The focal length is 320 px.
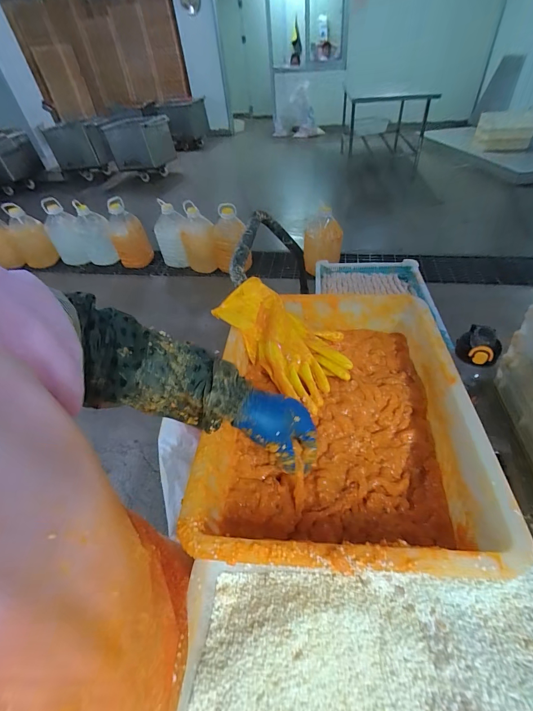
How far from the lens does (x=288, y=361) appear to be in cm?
61.8

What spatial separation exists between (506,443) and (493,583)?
0.397 m

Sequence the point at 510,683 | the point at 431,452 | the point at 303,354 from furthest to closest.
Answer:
the point at 303,354
the point at 431,452
the point at 510,683

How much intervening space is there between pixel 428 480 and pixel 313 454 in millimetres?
229

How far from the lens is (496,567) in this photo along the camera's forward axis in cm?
31.3

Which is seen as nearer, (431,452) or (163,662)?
(163,662)

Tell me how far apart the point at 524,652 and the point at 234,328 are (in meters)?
0.589

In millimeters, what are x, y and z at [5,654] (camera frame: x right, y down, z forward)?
(-119, 138, 147)

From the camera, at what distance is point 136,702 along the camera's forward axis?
0.629 feet

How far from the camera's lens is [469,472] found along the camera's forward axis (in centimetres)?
44.1

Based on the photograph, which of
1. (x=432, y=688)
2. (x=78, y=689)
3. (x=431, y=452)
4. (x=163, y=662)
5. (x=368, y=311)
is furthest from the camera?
(x=368, y=311)

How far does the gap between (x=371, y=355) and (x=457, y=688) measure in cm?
51.8

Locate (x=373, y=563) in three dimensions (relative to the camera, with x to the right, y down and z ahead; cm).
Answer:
(11.3, 21.7, 32.1)

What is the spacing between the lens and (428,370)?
0.608 meters

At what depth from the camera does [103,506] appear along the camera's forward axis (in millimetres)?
237

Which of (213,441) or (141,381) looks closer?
(141,381)

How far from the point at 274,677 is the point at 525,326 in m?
0.726

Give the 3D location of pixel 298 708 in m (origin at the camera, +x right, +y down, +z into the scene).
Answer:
(0.032, 0.352, 0.304)

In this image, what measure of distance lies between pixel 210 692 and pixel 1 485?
0.973 feet

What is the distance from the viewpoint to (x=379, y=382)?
62.1cm

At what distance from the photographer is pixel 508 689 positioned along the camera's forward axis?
255 millimetres

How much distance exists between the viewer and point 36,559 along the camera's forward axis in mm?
178

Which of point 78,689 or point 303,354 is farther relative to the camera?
point 303,354
